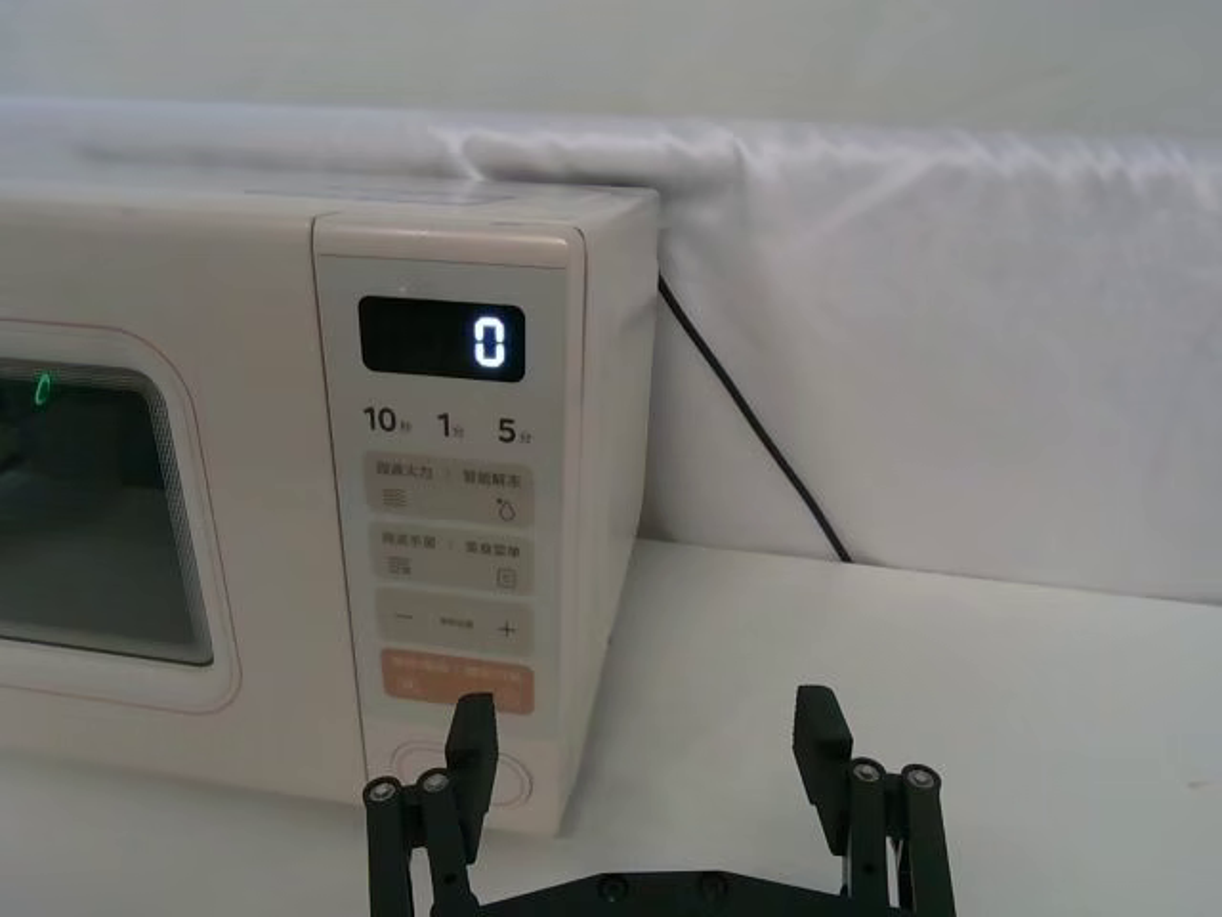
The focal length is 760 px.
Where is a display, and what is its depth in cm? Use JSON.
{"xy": [409, 335], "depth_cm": 23.2}
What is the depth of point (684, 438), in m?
0.548
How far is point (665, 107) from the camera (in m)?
0.567
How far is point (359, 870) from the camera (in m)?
0.307
